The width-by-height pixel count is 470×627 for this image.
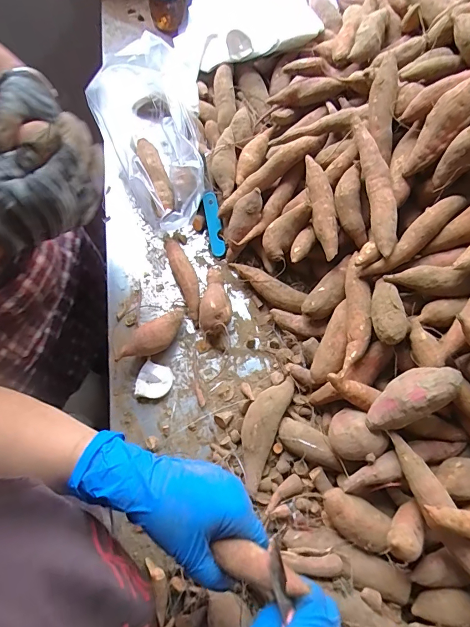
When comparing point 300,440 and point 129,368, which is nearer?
point 300,440

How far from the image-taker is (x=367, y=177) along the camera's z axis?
0.463 metres

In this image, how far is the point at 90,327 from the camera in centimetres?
84.1

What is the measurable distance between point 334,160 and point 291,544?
0.463 m

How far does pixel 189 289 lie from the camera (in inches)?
20.41

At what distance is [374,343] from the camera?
0.450 m

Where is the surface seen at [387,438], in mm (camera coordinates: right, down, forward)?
(159, 130, 405)

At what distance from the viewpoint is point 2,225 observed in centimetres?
32.7

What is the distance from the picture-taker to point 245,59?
2.010 ft

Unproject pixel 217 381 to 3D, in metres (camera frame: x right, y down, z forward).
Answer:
(-0.022, 0.087, 0.498)

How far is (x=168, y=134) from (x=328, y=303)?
37.9 centimetres

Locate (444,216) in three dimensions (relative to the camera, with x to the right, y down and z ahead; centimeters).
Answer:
(23.0, -10.6, 42.9)

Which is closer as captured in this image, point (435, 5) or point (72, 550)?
point (72, 550)

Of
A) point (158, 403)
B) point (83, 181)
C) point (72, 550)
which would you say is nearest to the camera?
point (72, 550)

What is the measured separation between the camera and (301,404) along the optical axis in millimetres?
478

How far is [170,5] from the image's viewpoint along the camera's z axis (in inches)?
27.31

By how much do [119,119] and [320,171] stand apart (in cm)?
36.2

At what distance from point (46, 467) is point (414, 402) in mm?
323

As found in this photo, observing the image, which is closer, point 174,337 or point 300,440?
point 300,440

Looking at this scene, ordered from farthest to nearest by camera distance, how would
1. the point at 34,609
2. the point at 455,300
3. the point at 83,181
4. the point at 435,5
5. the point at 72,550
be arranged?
the point at 435,5 → the point at 455,300 → the point at 83,181 → the point at 72,550 → the point at 34,609

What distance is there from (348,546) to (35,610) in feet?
1.030

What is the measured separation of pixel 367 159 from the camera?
464mm

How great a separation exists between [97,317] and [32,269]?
15.49 inches
